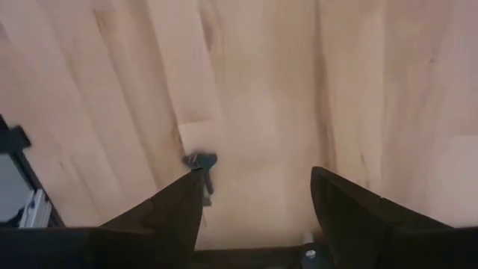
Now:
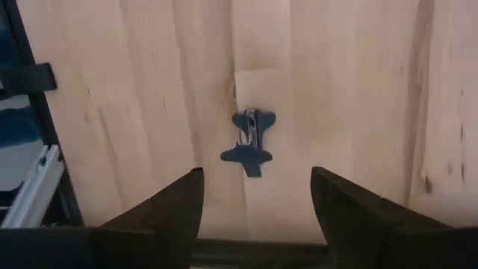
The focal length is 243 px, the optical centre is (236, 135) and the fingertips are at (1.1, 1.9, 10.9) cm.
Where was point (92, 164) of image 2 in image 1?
[74, 201]
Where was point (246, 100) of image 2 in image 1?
[191, 145]
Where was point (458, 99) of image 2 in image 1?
[356, 135]
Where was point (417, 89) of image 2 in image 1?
[323, 128]
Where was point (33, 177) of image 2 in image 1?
[26, 219]
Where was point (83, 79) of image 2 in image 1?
[52, 137]
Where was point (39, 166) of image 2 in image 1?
[30, 209]
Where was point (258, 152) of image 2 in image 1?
[207, 187]
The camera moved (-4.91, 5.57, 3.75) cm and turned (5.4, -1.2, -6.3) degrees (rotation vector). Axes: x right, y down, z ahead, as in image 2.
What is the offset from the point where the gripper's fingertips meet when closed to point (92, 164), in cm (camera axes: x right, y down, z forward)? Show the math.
Match in image 1: (74, 201)
Lens distortion: small
Corrected for the turn = (74, 201) rotated by (-5.4, 1.2, 6.3) degrees = (69, 207)
Parallax in y = 207 − 164 = 43 px
Pixels from centre = 207 − 135 = 72 px
Depth = (focal length × move down − pixels from centre × move ahead) ÷ parallax = (243 × 5.57 − 72 × 3.75) ÷ 43 = (1353.51 − 270) ÷ 43 = 1083.51 ÷ 43 = 25.2 cm
Right of the camera ≈ -15.2 cm
Down from the camera ≈ 2.9 cm
Offset = (right, down, depth) − fingertips = (-15.2, 2.9, 25.2) − (1.1, 1.9, 10.9) = (-16.3, 1.0, 14.3) cm
Between the fingers? no
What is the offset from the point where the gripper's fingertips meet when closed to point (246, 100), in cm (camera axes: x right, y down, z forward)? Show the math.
Match in image 1: (191, 145)
Lens distortion: small
Corrected for the turn = (191, 145) rotated by (-5.4, 1.2, 6.3) degrees = (194, 163)
Parallax in y = 163 − 100 = 63 px
Pixels from centre = 163 − 135 = 28 px
Depth = (focal length × move down − pixels from centre × move ahead) ÷ parallax = (243 × 5.57 − 28 × 3.75) ÷ 63 = (1353.51 − 105) ÷ 63 = 1248.51 ÷ 63 = 19.8 cm
Right of the camera = (x − centre x) × depth ÷ focal length = (246 − 236) × 19.8 ÷ 243 = 0.8 cm
Down from the camera = (y − centre y) × depth ÷ focal length = (100 − 135) × 19.8 ÷ 243 = -2.9 cm
Offset = (right, down, depth) − fingertips = (0.8, -2.9, 19.8) − (1.1, 1.9, 10.9) = (-0.3, -4.8, 8.9) cm
Between the fingers? no
